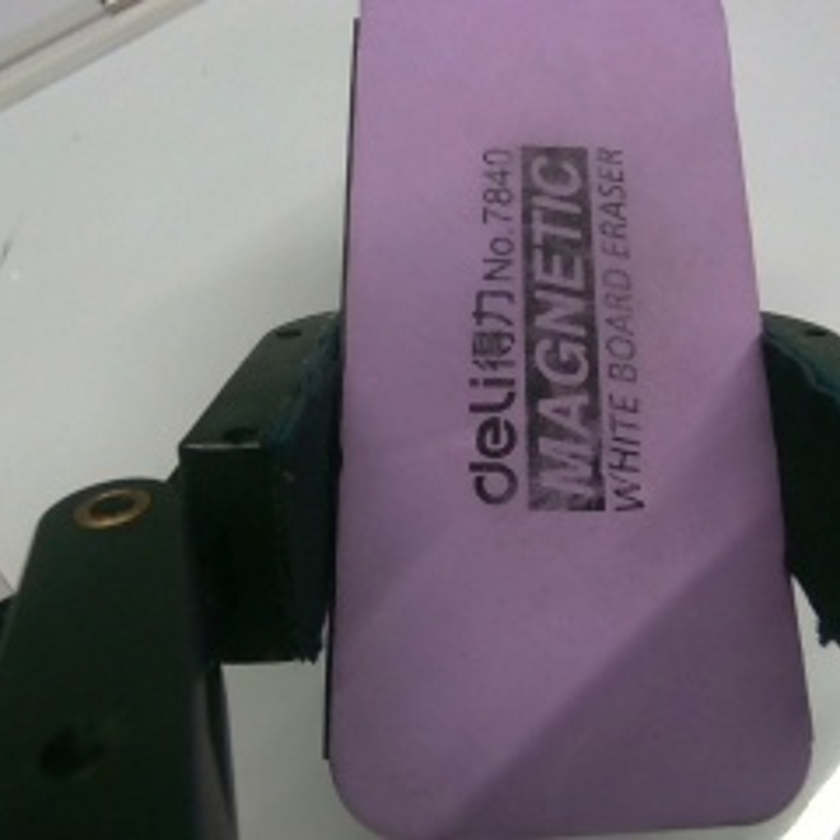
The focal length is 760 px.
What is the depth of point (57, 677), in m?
0.054
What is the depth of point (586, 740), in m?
0.083
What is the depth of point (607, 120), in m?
0.103
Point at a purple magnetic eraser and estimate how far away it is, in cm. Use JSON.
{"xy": [568, 698], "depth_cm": 8.5}
